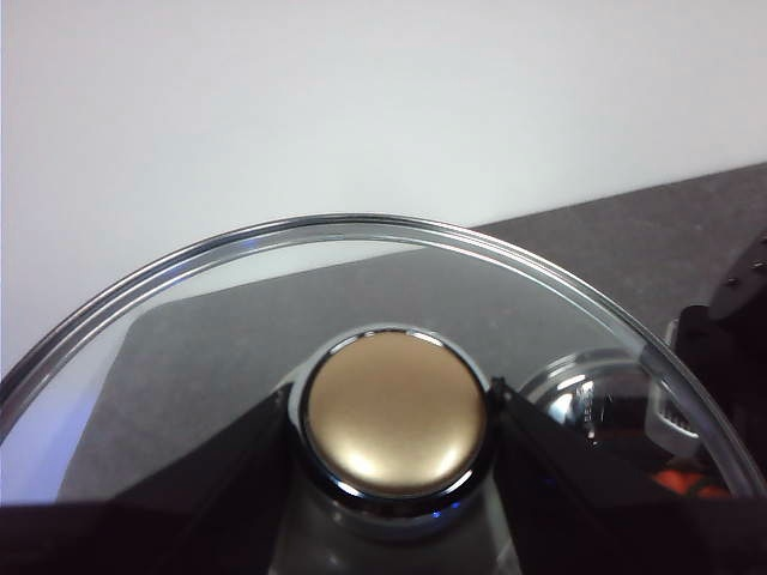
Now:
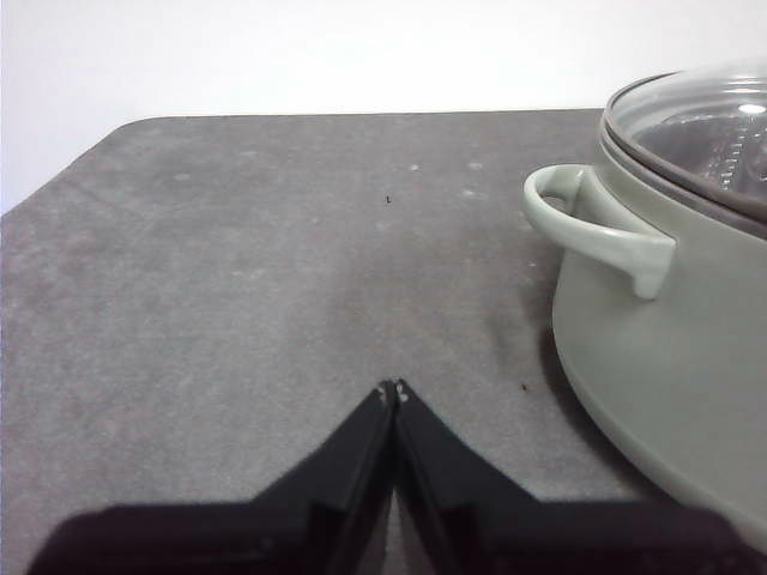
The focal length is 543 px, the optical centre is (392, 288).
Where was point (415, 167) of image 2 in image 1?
hidden
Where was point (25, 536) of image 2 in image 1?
out of view
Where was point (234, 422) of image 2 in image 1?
out of view
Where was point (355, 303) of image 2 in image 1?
hidden
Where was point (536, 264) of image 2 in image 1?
hidden
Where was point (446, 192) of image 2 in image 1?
hidden
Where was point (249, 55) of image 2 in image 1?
hidden
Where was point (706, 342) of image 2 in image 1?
out of view
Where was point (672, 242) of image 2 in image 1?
out of view
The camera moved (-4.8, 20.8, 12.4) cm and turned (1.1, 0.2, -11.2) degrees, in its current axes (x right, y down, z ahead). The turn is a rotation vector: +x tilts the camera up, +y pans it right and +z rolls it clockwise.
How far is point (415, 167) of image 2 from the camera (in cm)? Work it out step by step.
Same point in image 1: hidden, so can't triangulate
Estimated depth ≈ 57.4 cm
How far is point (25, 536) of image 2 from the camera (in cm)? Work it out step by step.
Same point in image 1: out of view, so can't triangulate
Estimated depth ≈ 23.0 cm
